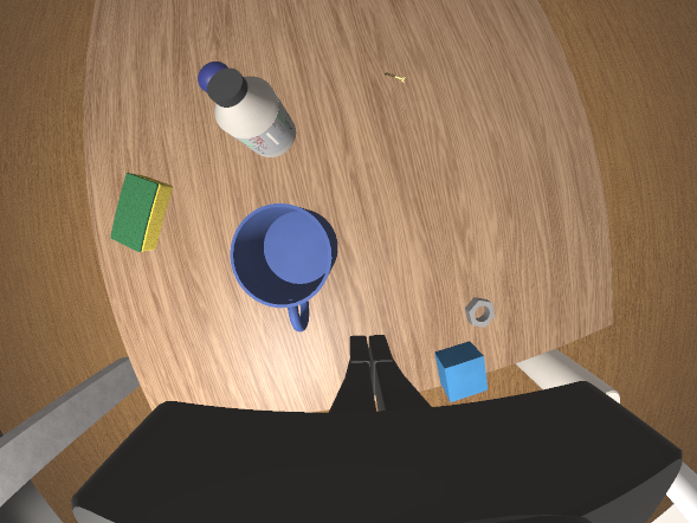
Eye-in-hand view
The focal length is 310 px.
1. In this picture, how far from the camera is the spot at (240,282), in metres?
0.265 metres
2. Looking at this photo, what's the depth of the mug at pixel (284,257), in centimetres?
35.9 centimetres
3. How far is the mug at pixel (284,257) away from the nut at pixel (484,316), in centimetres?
25.7 centimetres
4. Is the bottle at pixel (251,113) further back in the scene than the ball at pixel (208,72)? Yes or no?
no
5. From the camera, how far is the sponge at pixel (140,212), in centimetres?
31.9 centimetres
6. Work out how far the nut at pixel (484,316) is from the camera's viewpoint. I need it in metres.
0.359 metres
